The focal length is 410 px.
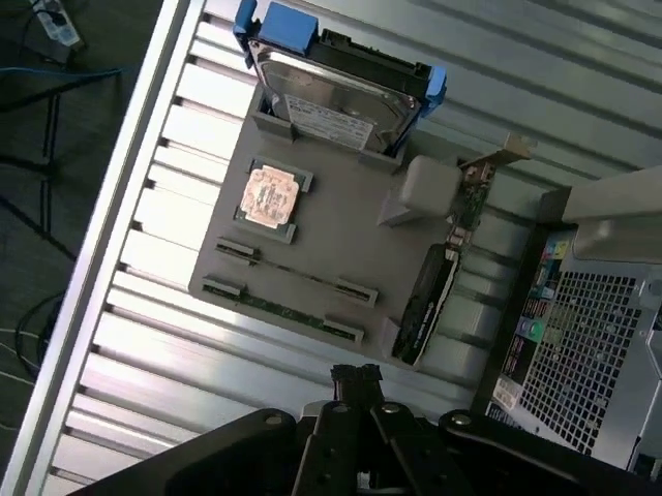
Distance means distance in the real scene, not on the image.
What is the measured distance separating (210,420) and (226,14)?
37.1 centimetres

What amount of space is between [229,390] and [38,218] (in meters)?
1.134

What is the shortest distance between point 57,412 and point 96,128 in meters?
1.060

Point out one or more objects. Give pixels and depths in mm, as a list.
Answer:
- ram [280,308]: 354 mm

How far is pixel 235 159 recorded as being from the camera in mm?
361

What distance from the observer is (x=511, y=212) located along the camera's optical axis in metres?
0.373

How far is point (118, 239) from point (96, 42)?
1.128 m

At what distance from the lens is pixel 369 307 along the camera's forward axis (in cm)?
36.1

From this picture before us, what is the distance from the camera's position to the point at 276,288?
362mm

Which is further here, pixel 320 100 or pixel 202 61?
pixel 202 61

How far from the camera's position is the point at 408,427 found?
9.7cm

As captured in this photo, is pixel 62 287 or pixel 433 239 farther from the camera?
pixel 62 287

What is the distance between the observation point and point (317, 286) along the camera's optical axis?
1.186 feet

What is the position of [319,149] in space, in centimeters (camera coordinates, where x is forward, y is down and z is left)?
(36.0, -9.2, 1.0)

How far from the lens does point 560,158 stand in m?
0.374

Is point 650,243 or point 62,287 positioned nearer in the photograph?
point 650,243

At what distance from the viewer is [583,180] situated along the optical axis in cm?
37.6

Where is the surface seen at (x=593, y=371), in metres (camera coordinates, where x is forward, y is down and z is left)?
(0.255, 0.075, -0.167)
